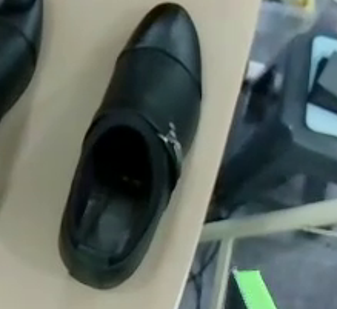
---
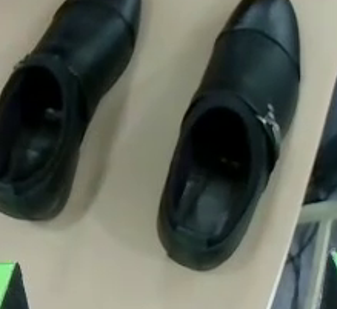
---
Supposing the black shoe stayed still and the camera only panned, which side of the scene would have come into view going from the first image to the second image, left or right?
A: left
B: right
A

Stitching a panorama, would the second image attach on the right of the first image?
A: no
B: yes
A

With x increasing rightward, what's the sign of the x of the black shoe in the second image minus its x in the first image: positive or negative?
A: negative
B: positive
B

